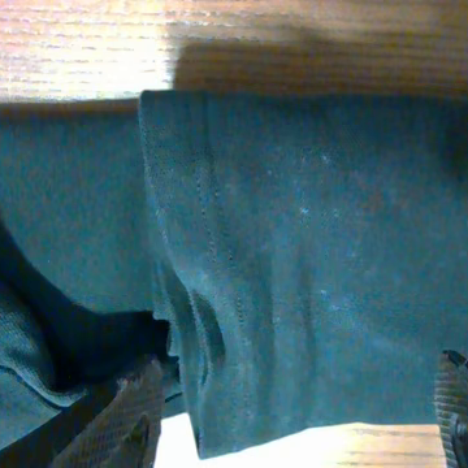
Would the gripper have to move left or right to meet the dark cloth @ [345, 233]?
right
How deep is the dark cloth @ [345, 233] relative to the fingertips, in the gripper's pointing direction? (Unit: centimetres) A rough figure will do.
6
